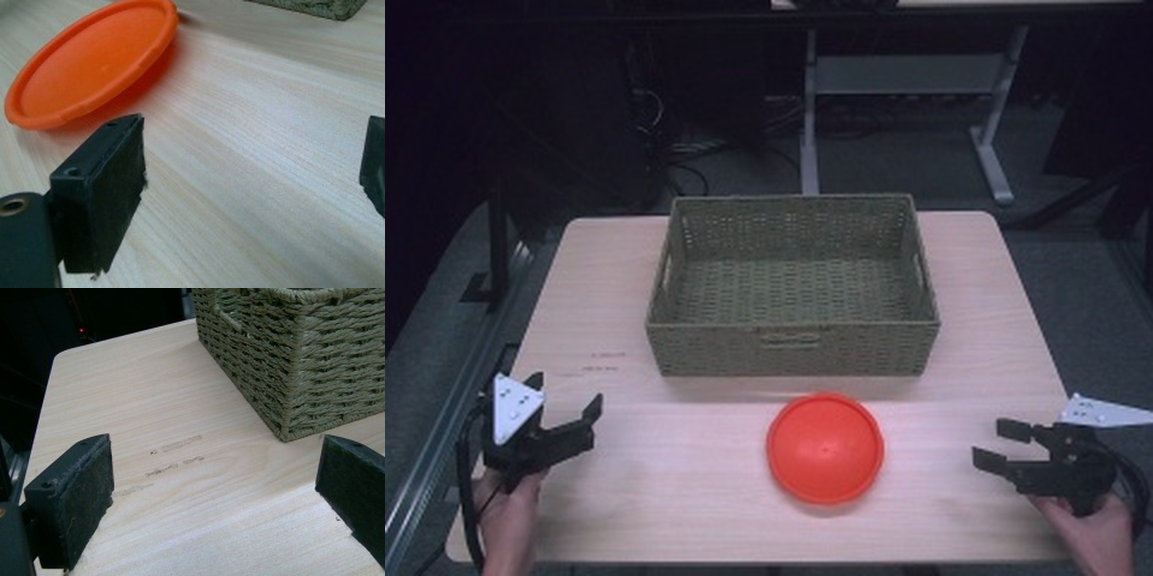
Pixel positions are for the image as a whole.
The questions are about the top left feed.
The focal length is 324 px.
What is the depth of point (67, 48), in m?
0.30
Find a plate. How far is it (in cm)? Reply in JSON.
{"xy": [91, 59], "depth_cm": 27.8}
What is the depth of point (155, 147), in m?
0.19
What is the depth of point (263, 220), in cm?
14.3
